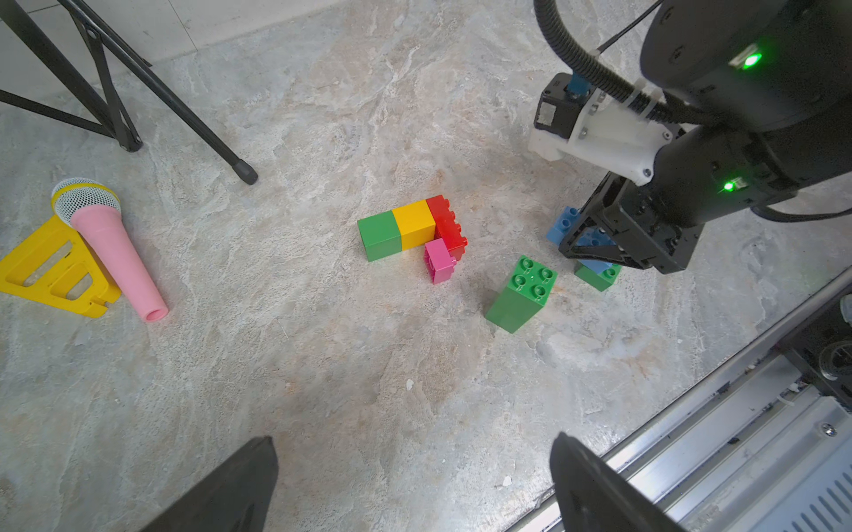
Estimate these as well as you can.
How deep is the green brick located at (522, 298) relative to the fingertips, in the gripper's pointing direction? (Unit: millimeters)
137 millimeters.
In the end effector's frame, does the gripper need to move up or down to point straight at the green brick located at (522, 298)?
Go down.
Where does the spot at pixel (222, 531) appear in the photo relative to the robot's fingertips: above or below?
In the photo, the spot at pixel (222, 531) is below the robot's fingertips.
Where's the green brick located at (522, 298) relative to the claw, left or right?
right
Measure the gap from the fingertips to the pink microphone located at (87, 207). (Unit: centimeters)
My estimate: 40.7 centimeters.
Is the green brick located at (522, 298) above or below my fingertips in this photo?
In the photo, the green brick located at (522, 298) is above the fingertips.
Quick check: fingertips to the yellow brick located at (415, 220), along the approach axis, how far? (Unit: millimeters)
235 millimeters more.
